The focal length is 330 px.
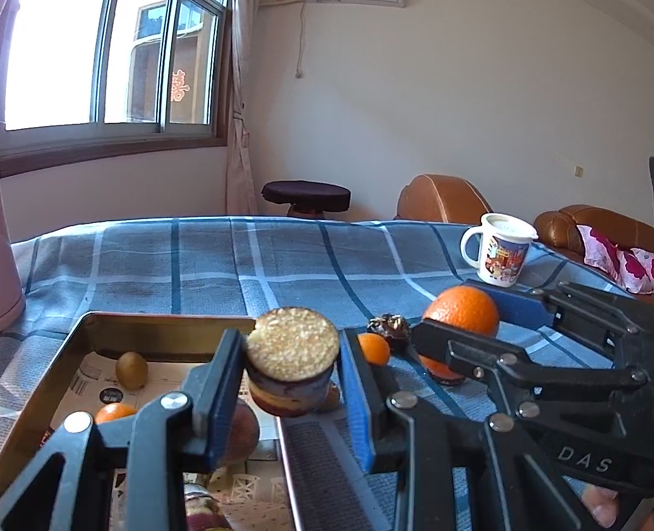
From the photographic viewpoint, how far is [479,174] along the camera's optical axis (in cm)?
236.6

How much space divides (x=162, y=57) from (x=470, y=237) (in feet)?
5.978

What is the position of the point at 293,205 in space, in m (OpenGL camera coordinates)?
(-0.220, 0.403, -2.181)

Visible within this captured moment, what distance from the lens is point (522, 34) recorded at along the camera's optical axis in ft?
6.140

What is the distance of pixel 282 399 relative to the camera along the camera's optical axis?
10.9 centimetres

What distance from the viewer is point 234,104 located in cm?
215.8

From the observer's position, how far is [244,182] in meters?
2.360

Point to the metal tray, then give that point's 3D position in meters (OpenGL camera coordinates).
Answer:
(29, 413), at (-0.163, -0.088, -0.114)

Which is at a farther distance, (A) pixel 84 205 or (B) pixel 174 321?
(A) pixel 84 205

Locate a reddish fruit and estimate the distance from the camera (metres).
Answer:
(245, 432), 0.156 metres

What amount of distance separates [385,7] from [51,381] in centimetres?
287.9

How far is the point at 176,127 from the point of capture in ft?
5.593

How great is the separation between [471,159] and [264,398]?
8.737 feet

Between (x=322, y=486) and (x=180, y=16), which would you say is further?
(x=180, y=16)

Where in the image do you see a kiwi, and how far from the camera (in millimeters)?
(131, 370), 200 millimeters

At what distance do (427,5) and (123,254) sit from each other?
2804mm

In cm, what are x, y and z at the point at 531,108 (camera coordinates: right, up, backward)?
(172.2, 124.2, -209.3)

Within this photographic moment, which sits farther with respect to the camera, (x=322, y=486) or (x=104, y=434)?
(x=322, y=486)

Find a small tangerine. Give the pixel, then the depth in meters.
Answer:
[374,348], 0.259 meters

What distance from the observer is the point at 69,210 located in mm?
979

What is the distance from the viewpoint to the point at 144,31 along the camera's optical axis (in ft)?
3.964
